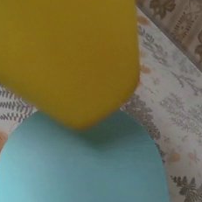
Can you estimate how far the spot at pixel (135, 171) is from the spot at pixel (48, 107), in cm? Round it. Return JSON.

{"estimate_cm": 3}

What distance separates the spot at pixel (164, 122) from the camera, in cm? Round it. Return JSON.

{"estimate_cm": 48}

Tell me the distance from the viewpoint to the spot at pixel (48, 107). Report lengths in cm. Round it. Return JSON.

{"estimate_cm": 6}

